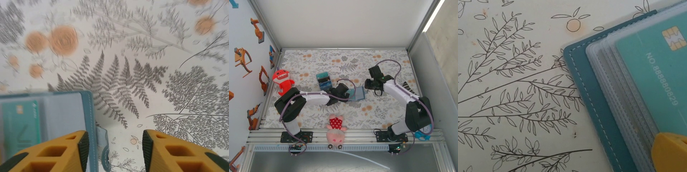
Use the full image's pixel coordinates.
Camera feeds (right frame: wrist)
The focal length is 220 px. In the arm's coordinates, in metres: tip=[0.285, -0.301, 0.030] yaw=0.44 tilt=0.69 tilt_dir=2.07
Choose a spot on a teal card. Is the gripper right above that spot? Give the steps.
Teal card: pixel (665, 81)
Spot straight below the gripper: (550, 140)
Error right in the image ≈ 0.058 m
Error up in the image ≈ 0.028 m
Image right, in the arm's axes = (cos(yaw), sin(yaw)) = (cos(0.44), sin(0.44)) = (0.905, 0.426)
Image up, in the arm's axes = (-sin(yaw), cos(yaw)) = (-0.426, 0.905)
Move = error right * image right + error up * image up = 0.058 * (0.905, 0.426) + 0.028 * (-0.426, 0.905) = (0.041, 0.050) m
New position = tip + move = (0.285, -0.301) + (0.041, 0.050) = (0.326, -0.251) m
Length of the move = sqrt(0.041^2 + 0.050^2) = 0.065 m
Lined up (within 0.02 m)? 0.065 >= 0.02, so no
